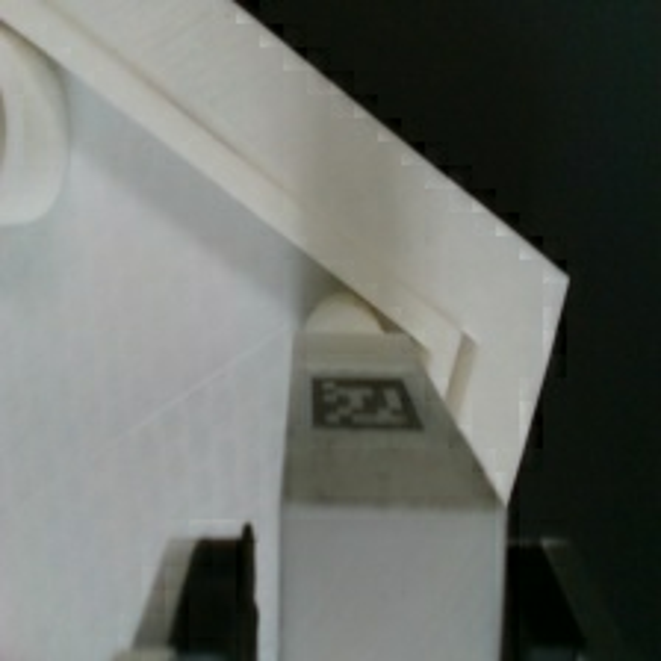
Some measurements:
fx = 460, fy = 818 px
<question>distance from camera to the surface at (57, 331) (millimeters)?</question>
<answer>156mm or so.</answer>
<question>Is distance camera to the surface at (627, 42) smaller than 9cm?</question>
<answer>No.</answer>
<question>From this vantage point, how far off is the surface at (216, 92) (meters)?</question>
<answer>It's about 0.126m away.</answer>
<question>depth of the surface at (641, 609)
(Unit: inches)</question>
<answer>About 6.8in.</answer>
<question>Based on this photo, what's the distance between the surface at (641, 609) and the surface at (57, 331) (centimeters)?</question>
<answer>About 21.5cm, straight-line.</answer>
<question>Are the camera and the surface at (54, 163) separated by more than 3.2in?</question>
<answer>Yes.</answer>
